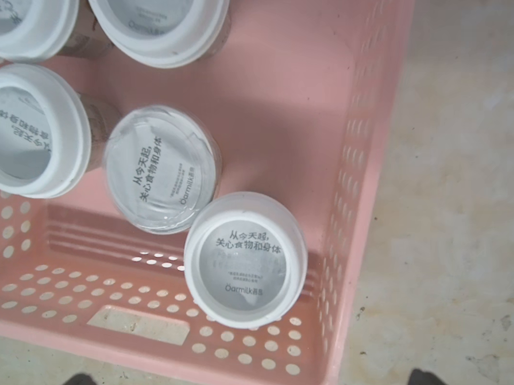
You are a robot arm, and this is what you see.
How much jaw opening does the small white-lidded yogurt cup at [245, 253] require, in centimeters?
6.6
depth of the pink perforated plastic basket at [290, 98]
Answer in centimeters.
22.7
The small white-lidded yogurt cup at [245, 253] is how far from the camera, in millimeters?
176
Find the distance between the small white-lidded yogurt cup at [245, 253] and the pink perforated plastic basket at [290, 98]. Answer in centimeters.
11.0
